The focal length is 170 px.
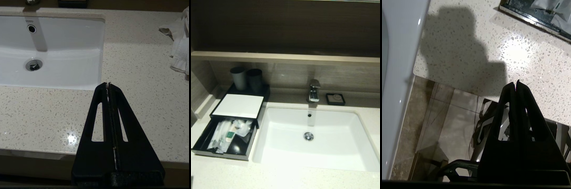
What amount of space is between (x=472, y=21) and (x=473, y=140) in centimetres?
118.7

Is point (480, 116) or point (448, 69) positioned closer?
point (448, 69)

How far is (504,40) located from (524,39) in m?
0.031

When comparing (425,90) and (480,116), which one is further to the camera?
(480,116)

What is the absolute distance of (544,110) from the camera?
293 millimetres

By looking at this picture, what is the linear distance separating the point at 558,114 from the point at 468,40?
202 millimetres

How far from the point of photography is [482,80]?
0.287 m

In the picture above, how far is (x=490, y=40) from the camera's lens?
268 mm

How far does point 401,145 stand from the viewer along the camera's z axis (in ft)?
2.095

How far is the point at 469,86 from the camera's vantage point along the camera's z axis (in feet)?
0.956

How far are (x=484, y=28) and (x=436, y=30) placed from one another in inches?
2.89

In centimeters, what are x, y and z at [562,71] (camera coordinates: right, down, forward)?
(14.6, -3.9, 27.1)

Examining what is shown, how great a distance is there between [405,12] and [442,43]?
0.933 ft

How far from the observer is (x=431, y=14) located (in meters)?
0.264

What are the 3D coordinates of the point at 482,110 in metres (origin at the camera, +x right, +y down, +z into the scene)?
(0.046, 0.124, 1.298)

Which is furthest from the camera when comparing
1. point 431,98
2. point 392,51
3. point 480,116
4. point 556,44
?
point 480,116

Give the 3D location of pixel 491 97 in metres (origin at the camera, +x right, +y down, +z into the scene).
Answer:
(0.027, 0.006, 0.293)

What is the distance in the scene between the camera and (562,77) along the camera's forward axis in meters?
0.274

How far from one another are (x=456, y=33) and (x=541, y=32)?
0.134m

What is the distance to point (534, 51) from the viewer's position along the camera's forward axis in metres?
0.267

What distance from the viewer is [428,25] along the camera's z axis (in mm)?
270

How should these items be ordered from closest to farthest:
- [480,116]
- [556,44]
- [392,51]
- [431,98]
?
1. [556,44]
2. [392,51]
3. [431,98]
4. [480,116]

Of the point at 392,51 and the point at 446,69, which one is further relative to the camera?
the point at 392,51
